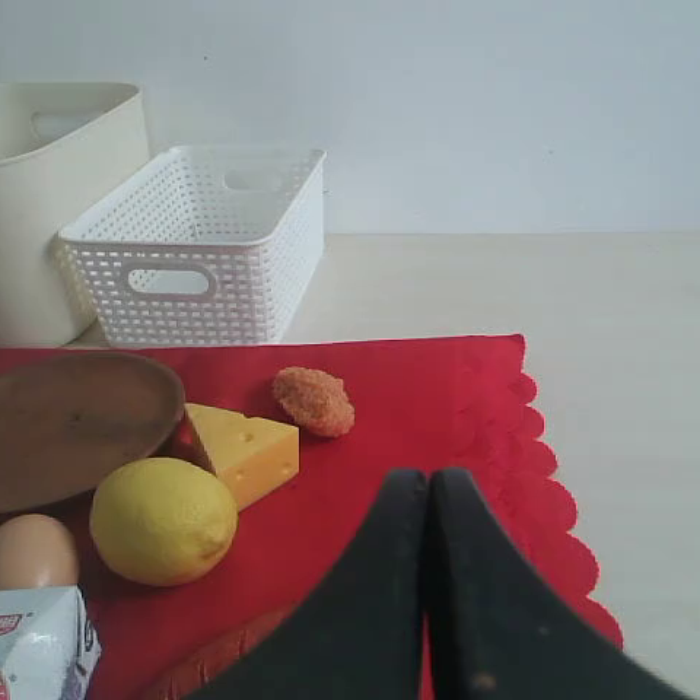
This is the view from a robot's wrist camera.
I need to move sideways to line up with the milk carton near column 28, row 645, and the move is 14.2 cm to the left.
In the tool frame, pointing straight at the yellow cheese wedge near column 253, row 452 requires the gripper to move down.
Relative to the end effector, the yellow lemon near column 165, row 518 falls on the left.
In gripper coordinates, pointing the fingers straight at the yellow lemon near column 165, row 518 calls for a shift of 11.1 cm to the left and 11.5 cm down.
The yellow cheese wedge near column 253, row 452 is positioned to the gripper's left.
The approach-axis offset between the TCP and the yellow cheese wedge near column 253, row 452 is 22.4 cm.
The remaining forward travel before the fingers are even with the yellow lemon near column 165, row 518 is 16.3 cm.
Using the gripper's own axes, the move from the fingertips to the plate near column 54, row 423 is 21.8 cm to the left, 13.5 cm down and 28.7 cm forward.
